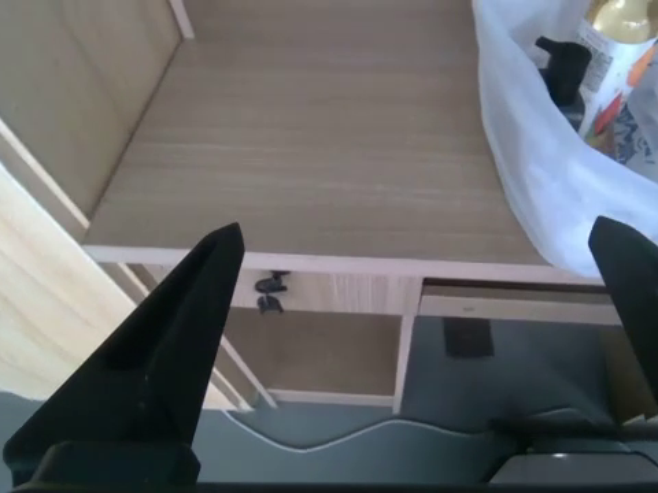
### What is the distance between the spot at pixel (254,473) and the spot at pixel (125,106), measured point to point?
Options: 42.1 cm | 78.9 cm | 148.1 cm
78.9 cm

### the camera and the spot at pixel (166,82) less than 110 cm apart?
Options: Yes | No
Yes

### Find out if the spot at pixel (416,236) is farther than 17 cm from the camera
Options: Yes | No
Yes

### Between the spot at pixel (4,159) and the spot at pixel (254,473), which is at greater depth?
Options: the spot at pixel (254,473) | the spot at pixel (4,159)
the spot at pixel (254,473)

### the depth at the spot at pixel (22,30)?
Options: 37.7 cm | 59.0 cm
37.7 cm

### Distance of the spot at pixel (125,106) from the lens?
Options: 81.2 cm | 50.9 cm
50.9 cm

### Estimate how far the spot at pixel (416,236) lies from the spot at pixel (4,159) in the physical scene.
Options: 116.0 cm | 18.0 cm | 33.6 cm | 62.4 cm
33.6 cm

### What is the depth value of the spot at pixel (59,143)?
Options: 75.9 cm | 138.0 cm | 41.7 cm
41.7 cm

